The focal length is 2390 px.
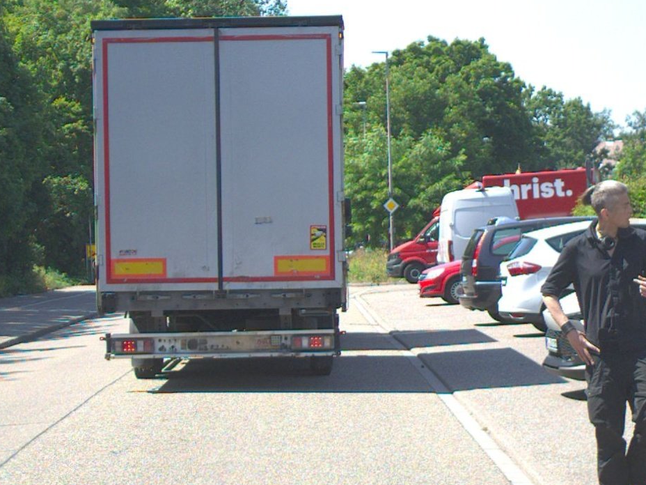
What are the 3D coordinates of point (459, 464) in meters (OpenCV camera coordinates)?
(0.95, 1.54, 16.68)

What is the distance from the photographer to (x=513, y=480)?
15.7m

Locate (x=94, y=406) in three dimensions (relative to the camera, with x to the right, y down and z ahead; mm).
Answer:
(-2148, 1530, 22327)

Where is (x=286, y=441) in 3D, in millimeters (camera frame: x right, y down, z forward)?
(-281, 1519, 18298)

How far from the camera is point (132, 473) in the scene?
1599cm

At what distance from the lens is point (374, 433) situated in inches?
757

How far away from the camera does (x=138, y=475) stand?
15.9m

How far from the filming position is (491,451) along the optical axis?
17815 mm

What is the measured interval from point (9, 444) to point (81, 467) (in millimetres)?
2038

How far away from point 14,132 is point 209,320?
143 feet

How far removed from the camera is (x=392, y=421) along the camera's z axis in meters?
20.6

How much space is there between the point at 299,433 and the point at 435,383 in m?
6.47

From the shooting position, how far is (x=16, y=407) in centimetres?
2294

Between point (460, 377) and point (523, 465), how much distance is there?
953 cm

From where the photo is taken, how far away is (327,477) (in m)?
15.8

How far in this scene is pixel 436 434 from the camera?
62.9ft
